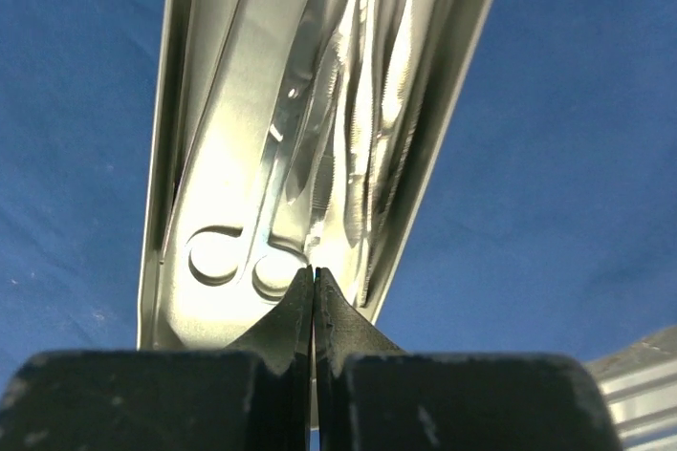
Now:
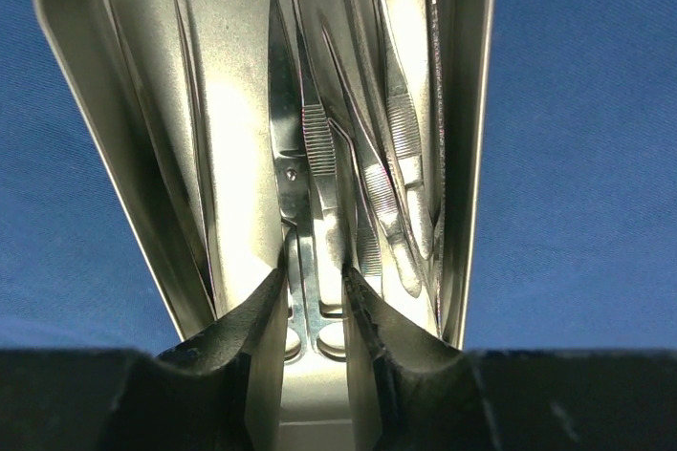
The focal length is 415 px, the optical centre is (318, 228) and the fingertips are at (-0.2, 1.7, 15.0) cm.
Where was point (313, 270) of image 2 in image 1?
[274, 194]
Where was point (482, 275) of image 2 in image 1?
[412, 240]
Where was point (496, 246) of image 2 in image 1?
[427, 216]
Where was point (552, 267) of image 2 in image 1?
[462, 245]
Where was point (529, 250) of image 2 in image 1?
[449, 226]
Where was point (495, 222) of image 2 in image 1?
[433, 193]
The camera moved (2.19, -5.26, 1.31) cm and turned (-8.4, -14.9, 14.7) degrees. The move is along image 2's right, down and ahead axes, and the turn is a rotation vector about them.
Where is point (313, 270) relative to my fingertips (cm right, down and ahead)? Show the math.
In image 1: (274, 194)
Lens distortion: small
Without the rotation = (274, 194) rotated by (8.4, 14.9, -14.7) degrees = (366, 130)
Shift in y = 130 - 270 = -140 px
Pixels from centre = 130 - 228 = -98 px
Depth = (focal length · move down - pixels from centre · move ahead) / shift = (415 · (-5.26) - (-98) · 1.31) / (-140) = (-2182.9 - (-128.38)) / (-140) = -2054.52 / (-140) = 14.7 cm
Right of the camera = (x - centre x) · depth / focal length = (313 - 318) · 14.7 / 415 = -0.2 cm
Down from the camera = (y - centre y) · depth / focal length = (270 - 228) · 14.7 / 415 = 1.5 cm
Offset = (right, down, depth) - fingertips = (-0.2, 1.5, 14.7) - (-0.2, 1.7, 15.0) = (0.0, -0.2, -0.3) cm
Would closing now pinch that exact spot? yes
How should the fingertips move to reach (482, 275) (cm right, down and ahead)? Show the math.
In image 1: (412, 240)
Lens distortion: small
Without the rotation = (412, 240) rotated by (8.4, 14.9, -14.7) degrees = (528, 135)
Shift in y = 135 - 275 = -140 px
Pixels from centre = 135 - 228 = -93 px
Depth = (focal length · move down - pixels from centre · move ahead) / shift = (415 · (-5.26) - (-93) · 1.31) / (-140) = (-2182.9 - (-121.83)) / (-140) = -2061.07 / (-140) = 14.7 cm
Right of the camera = (x - centre x) · depth / focal length = (482 - 318) · 14.7 / 415 = 5.8 cm
Down from the camera = (y - centre y) · depth / focal length = (275 - 228) · 14.7 / 415 = 1.7 cm
Offset = (right, down, depth) - fingertips = (5.8, 1.7, 14.7) - (-0.2, 1.7, 15.0) = (6.0, 0.0, -0.3) cm
Would closing now pinch that exact spot? no
